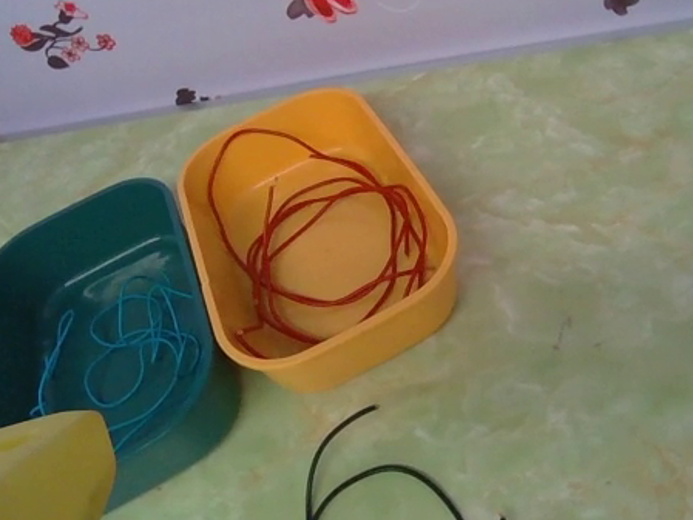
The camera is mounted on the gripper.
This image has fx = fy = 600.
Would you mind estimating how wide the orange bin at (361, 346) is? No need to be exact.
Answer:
16 centimeters
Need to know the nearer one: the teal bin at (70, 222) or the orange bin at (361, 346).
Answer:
the orange bin
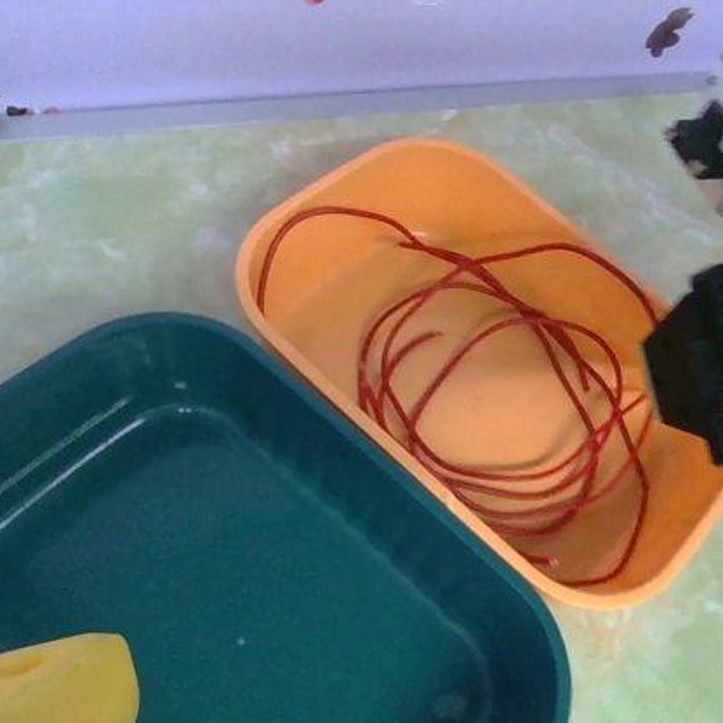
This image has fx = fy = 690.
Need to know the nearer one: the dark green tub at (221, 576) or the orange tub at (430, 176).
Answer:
the dark green tub
